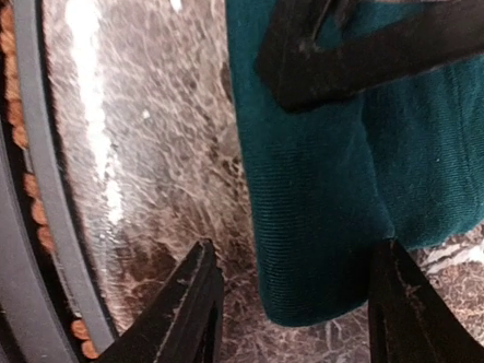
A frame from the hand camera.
Please find the distance between the dark teal-green fabric sock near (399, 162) and the gripper's fingertips. Answer: 2.0 in.
